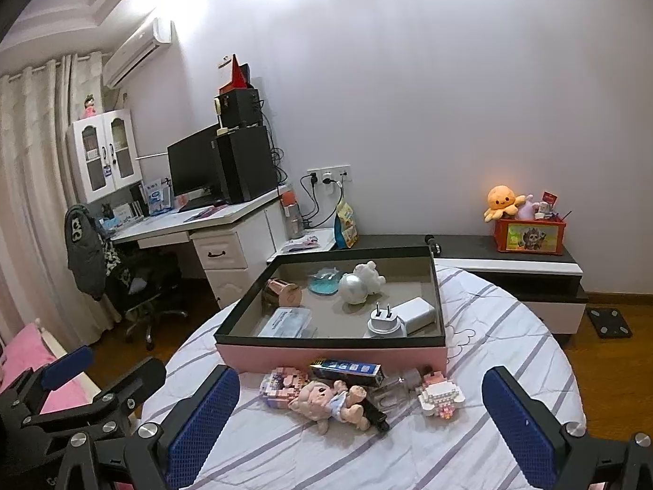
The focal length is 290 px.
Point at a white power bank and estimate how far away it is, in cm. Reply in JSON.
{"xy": [417, 313], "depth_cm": 37.1}
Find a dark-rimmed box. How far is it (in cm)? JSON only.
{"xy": [407, 268], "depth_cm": 49.3}
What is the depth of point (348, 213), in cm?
144.4
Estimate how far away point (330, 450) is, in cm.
24.4
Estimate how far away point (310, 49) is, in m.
1.116
